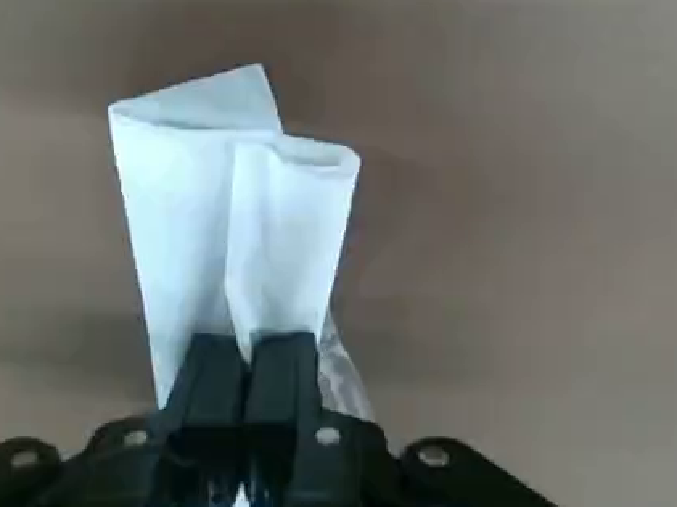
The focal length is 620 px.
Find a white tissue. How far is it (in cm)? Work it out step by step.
Position in the image: (235, 205)
Edges: (138, 270), (342, 235)
Apparent size = √((342 - 138)² + (270 - 235)²) = 207 px
True size ≈ 5.1 cm
Depth = focal length · true size / apparent size = 620 · 5.1 / 207 = 15.3 cm
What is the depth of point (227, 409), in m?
0.112
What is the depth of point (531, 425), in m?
0.184
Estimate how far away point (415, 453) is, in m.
0.098
